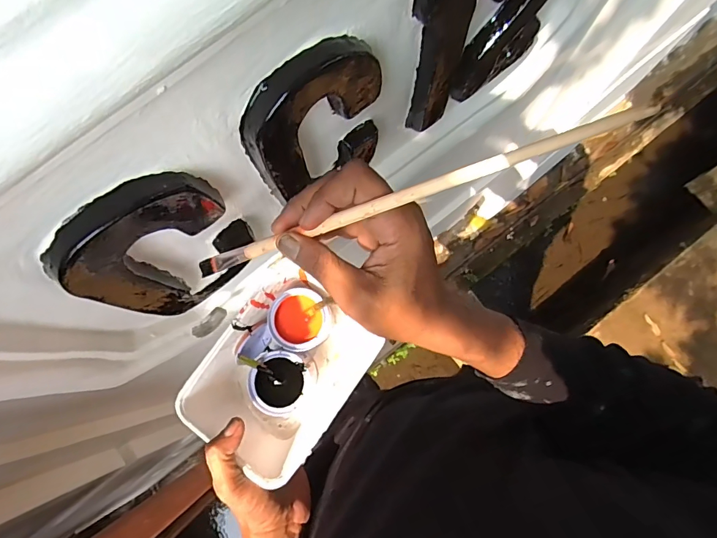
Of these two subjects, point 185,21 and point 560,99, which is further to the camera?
point 560,99

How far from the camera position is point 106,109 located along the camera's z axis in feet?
0.546

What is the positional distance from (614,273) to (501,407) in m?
1.422

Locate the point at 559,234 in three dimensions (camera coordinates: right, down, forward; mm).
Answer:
(838, -141, 1786)

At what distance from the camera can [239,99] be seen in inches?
10.12

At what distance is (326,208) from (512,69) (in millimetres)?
360

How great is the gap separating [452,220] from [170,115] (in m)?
1.206

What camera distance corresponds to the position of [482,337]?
0.298m

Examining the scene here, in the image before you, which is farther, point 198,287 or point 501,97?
point 501,97

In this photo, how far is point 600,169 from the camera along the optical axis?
146.1 cm

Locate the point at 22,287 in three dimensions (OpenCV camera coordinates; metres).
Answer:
(-0.210, 0.011, 0.264)

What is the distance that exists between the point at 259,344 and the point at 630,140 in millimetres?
1540

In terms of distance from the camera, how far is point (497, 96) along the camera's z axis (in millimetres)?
520

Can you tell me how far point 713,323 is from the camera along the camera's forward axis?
122.2 cm

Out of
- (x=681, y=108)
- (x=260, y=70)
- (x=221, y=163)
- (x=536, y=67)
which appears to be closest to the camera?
(x=260, y=70)

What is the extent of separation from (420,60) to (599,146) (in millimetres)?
1348

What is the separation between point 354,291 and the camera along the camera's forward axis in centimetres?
26.1

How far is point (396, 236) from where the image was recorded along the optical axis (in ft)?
0.840

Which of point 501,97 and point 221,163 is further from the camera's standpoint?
point 501,97

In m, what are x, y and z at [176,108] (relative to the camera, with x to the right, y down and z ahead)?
(-0.097, -0.086, 0.227)

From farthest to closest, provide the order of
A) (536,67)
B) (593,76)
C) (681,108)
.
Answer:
(681,108), (593,76), (536,67)

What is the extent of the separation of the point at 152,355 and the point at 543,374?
36.7cm

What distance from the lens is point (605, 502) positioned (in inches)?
8.63
